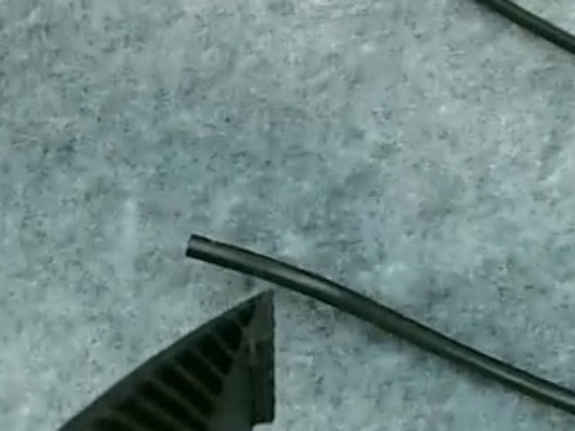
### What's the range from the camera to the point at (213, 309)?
approx. 194 mm

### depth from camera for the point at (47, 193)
approx. 193 mm

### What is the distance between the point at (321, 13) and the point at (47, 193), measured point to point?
approx. 76 mm

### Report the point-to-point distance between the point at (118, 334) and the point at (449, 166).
approx. 88 mm

